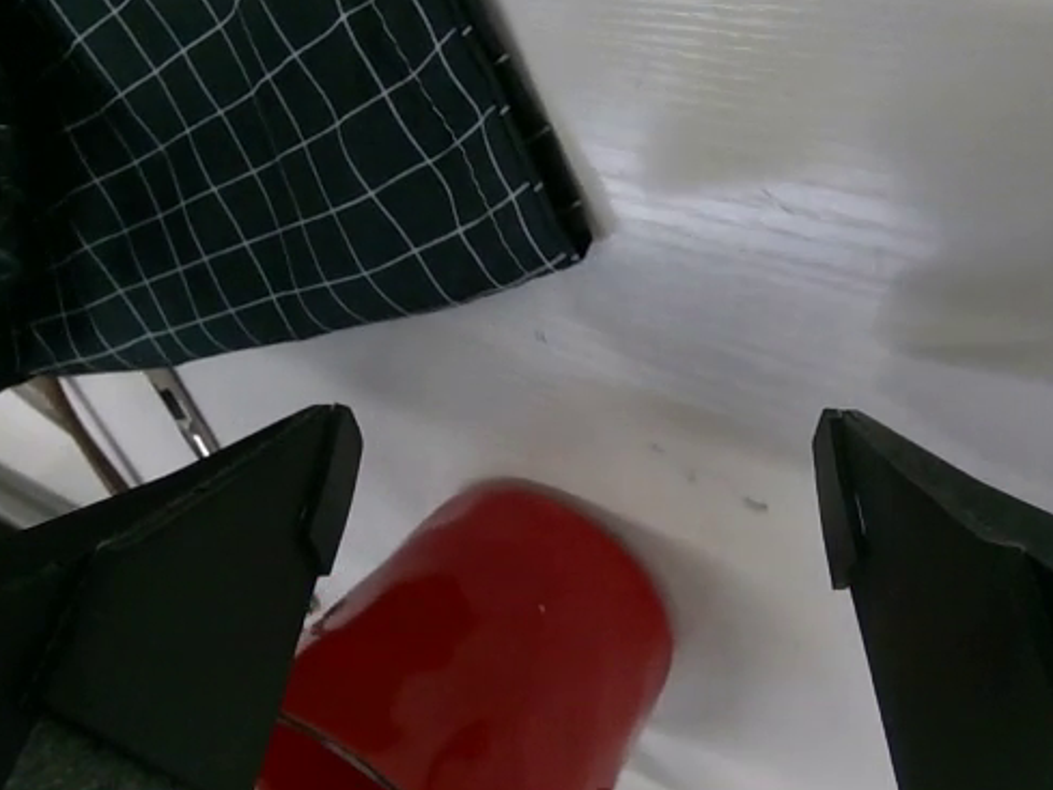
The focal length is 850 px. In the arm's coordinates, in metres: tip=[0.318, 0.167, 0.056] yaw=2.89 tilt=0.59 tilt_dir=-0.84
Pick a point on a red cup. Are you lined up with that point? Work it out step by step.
Red cup: pixel (470, 700)
Going straight down, the gripper lands at: (680, 319)
Error right in the image ≈ -0.017 m
Error up in the image ≈ -0.067 m
Image right, in the arm's axes = (cos(yaw), sin(yaw)) = (cos(2.89), sin(2.89)) = (-0.969, 0.249)
Image up, in the arm's axes = (-sin(yaw), cos(yaw)) = (-0.249, -0.969)
Move = error right · image right + error up · image up = -0.017 · (-0.969, 0.249) + (-0.067) · (-0.249, -0.969) = (0.033, 0.061) m
Goal = tip + move = (0.318, 0.167) + (0.033, 0.061) = (0.351, 0.228) m
Distance to move = √(0.033² + 0.061²) = 0.069 m
Lined up (within 0.02 m)? 0.069 ≥ 0.02, so no
